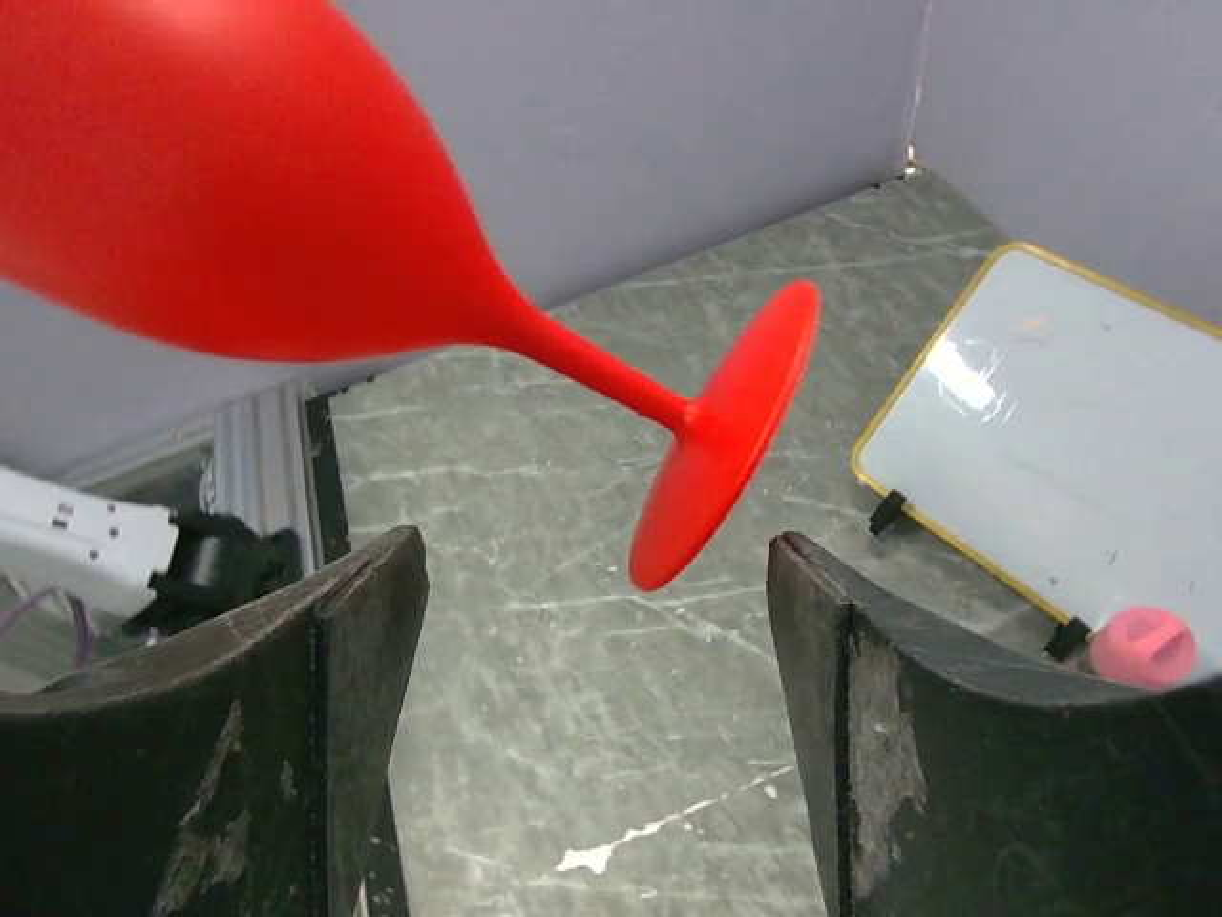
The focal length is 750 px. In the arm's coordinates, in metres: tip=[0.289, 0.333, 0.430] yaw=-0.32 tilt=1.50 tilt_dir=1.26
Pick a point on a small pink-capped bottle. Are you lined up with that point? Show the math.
Small pink-capped bottle: at (1142, 648)
Spot straight below the gripper: (731, 849)
Gap right in the picture: about 0.228 m
Gap up in the picture: about 0.071 m
Picture right, in the arm's axes = (cos(yaw), sin(yaw)) = (cos(-0.32), sin(-0.32)) = (0.949, -0.315)
Picture up, in the arm's axes = (-sin(yaw), cos(yaw)) = (0.315, 0.949)
Move = gap right * picture right + gap up * picture up = 0.228 * (0.949, -0.315) + 0.071 * (0.315, 0.949) = (0.239, -0.004) m
Goal = tip + move = (0.289, 0.333) + (0.239, -0.004) = (0.528, 0.329) m
Distance to move = sqrt(0.239^2 + (-0.004)^2) = 0.239 m
Lined up (within 0.02 m)? 0.239 >= 0.02, so no
